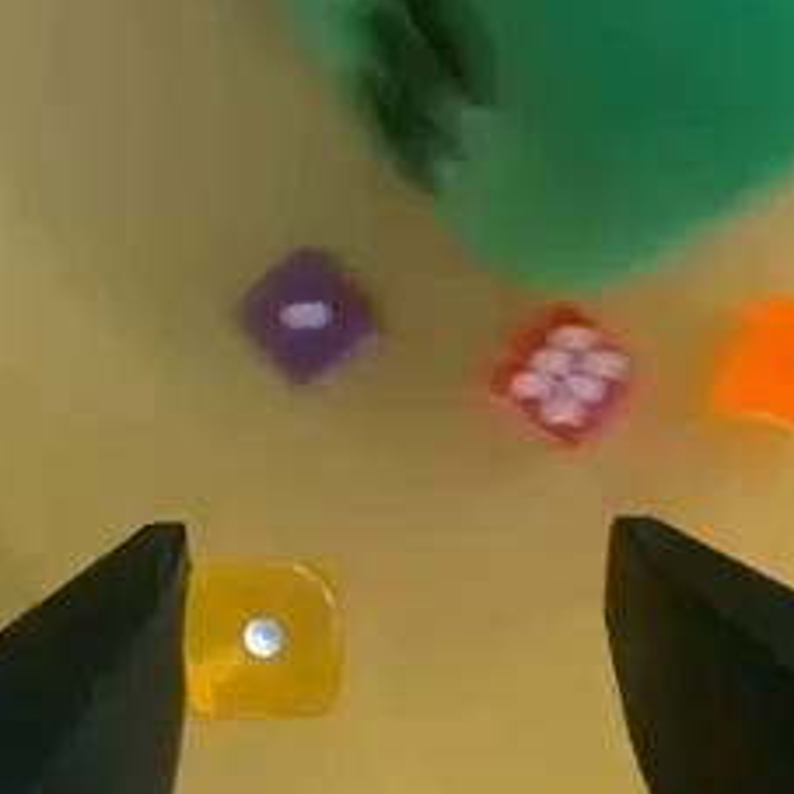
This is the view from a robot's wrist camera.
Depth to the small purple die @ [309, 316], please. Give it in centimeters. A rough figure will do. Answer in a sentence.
In camera coordinates, the small purple die @ [309, 316] has a depth of 14 centimeters.

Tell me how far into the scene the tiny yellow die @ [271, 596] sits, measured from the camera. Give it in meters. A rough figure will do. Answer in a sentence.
Relative to the camera, the tiny yellow die @ [271, 596] sits at a depth of 0.15 meters.

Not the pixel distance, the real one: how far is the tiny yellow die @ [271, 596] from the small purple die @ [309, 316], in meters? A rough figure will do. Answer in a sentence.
The vector from the tiny yellow die @ [271, 596] to the small purple die @ [309, 316] has a length of 0.04 meters.

